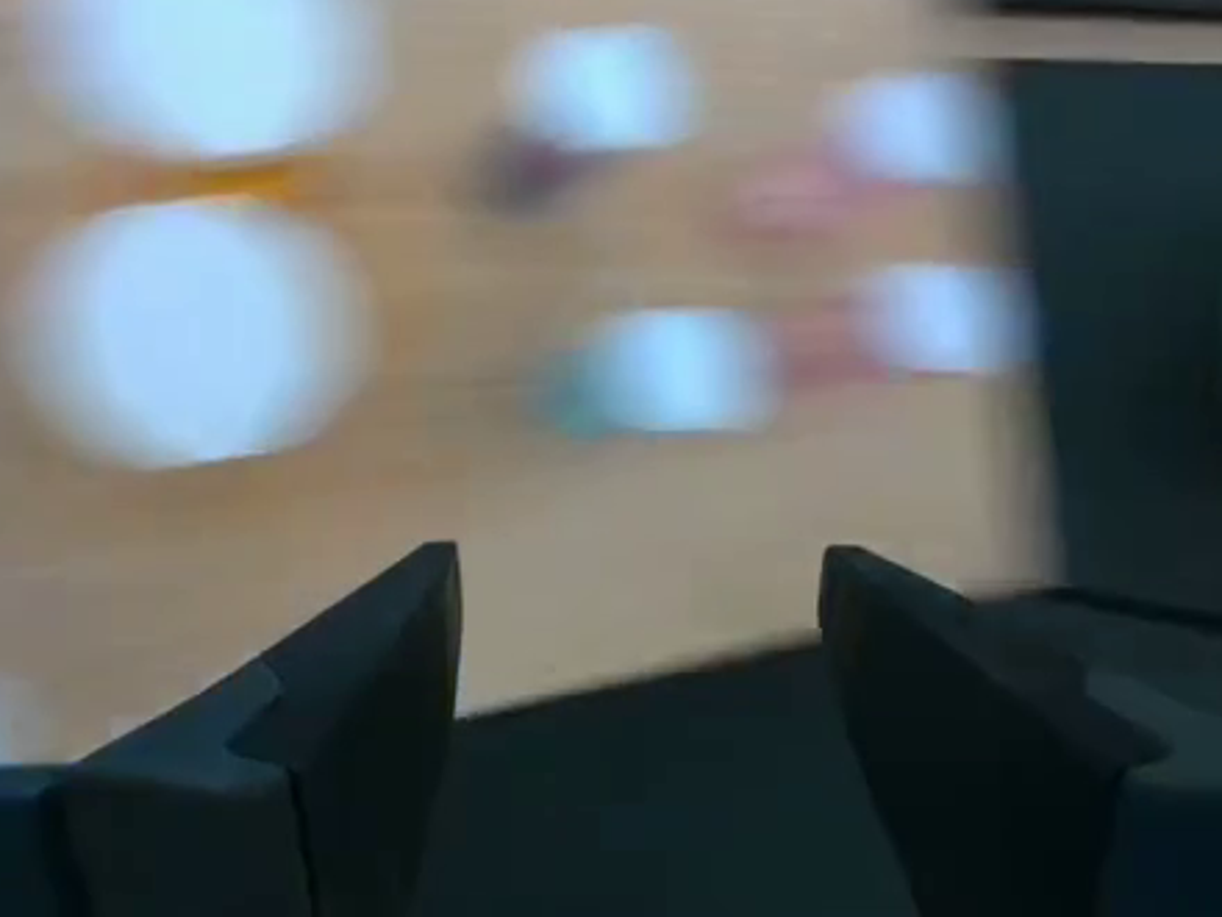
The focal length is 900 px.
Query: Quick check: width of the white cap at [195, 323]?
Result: 1.7 in.
